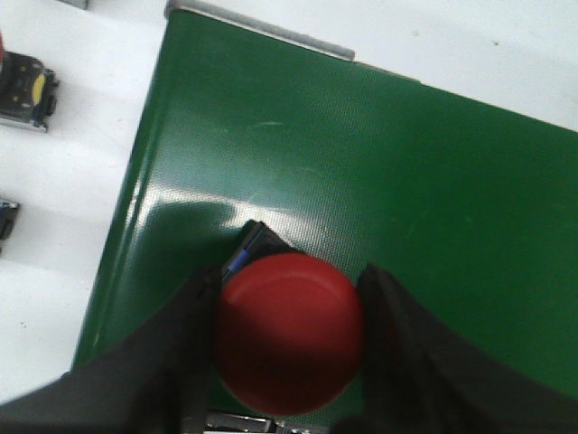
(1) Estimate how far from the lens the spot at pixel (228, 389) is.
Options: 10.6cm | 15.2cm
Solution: 10.6cm
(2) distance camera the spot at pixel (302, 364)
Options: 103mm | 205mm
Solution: 103mm
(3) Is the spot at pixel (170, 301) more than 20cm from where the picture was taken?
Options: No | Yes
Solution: No
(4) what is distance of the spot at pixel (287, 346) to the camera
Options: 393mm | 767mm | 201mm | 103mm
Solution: 103mm
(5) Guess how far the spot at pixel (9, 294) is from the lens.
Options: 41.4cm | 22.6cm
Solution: 22.6cm
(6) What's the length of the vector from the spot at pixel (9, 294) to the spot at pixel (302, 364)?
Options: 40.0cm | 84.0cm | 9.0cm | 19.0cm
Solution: 19.0cm
